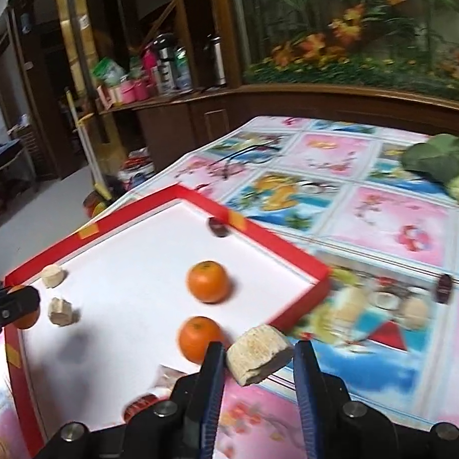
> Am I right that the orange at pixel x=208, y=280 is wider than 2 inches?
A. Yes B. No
B
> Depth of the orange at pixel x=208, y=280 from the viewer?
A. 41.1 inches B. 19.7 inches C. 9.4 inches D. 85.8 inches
C
